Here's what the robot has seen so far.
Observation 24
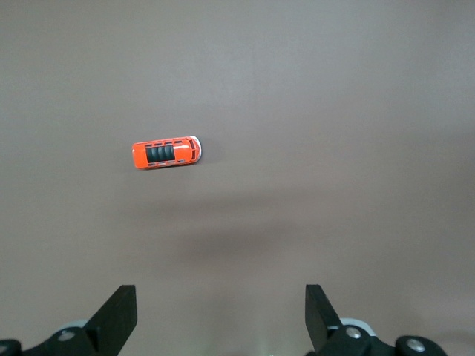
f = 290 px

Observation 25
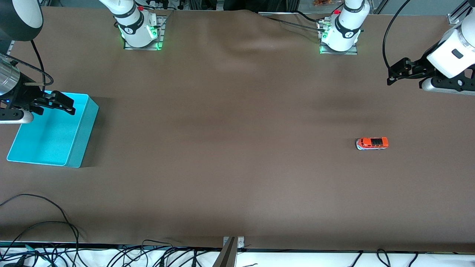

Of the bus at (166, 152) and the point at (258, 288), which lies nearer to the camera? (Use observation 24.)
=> The nearer one is the bus at (166, 152).
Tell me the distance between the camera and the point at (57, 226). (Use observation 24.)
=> Approximately 0.591 metres.
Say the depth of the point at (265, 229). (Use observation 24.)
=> 0.600 metres, roughly.
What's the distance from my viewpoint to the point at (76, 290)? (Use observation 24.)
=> Somewhere near 0.617 metres.
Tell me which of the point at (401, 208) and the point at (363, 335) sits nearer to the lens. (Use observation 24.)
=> Going with the point at (363, 335).
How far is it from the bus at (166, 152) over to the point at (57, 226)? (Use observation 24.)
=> That's roughly 0.293 metres.
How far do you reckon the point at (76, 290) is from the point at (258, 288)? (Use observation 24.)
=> That's roughly 0.394 metres.
